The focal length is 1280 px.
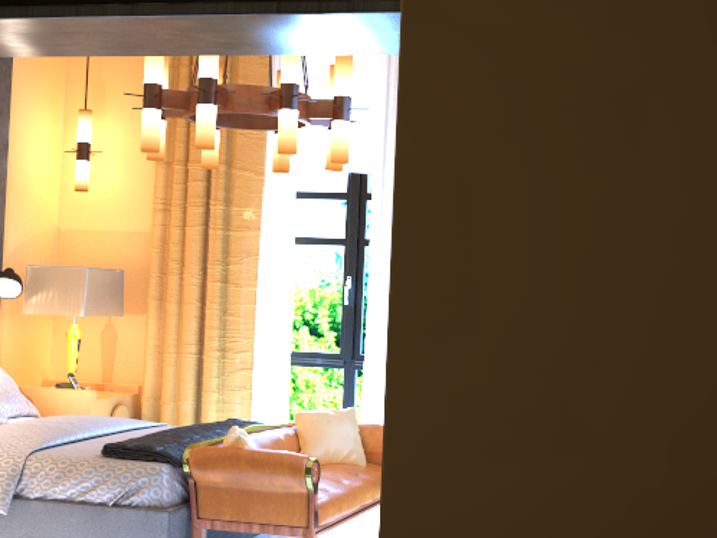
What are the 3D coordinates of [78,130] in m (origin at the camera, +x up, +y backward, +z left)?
(0.90, -8.38, 1.81)

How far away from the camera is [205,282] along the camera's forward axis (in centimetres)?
818

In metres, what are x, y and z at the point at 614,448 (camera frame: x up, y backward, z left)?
(-0.40, -2.80, -0.57)

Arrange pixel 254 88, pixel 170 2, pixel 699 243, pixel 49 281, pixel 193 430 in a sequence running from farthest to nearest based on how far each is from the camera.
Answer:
pixel 49 281 > pixel 193 430 > pixel 254 88 > pixel 170 2 > pixel 699 243

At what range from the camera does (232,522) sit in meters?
5.75

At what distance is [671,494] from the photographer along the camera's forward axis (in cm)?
276

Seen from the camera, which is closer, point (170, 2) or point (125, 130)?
point (170, 2)

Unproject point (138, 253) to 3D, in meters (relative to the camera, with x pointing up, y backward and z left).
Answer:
(0.10, -8.48, 1.44)

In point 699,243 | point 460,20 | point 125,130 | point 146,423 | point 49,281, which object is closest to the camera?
point 699,243

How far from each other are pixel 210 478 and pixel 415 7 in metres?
3.27

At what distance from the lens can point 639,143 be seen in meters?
2.81

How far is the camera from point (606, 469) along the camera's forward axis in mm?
2808

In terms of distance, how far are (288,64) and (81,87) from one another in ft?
10.7

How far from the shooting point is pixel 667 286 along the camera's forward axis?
9.13 ft

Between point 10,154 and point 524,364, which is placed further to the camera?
point 10,154

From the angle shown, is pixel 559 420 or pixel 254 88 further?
pixel 254 88

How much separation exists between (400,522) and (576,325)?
0.61 m

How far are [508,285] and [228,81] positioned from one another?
18.1 feet

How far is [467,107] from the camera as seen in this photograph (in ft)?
9.62

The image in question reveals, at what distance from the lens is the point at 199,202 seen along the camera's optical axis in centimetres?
812

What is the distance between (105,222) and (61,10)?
477 centimetres

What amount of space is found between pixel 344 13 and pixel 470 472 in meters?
1.42

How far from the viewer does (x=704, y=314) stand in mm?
2757
